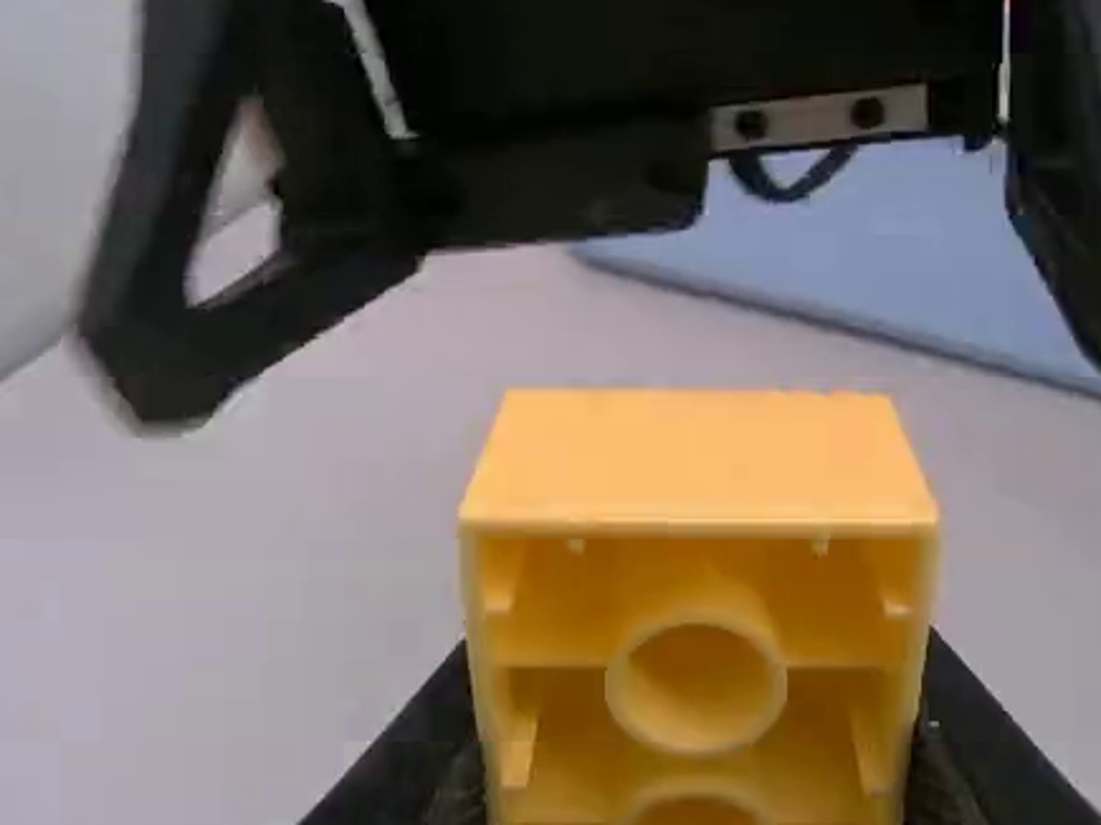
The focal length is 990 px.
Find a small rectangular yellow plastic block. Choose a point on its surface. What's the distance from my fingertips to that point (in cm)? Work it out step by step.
Where the fingertips would meet: pixel (695, 664), depth ≈ 9.5 cm
Small rectangular yellow plastic block: pixel (699, 573), depth ≈ 7.2 cm
Forward = object depth − fingertip depth = 7.2 − 9.5 = -2.3 cm
Right of the fingertips ≈ 0.0 cm
Down from the fingertips ≈ -1.5 cm
Distance = √(forward² + right² + down²) = √((-2.3)² + 0.0² + (-1.5)²) = 2.7 cm
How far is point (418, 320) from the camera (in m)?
0.534
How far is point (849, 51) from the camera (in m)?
0.155
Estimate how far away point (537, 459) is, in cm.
7.4
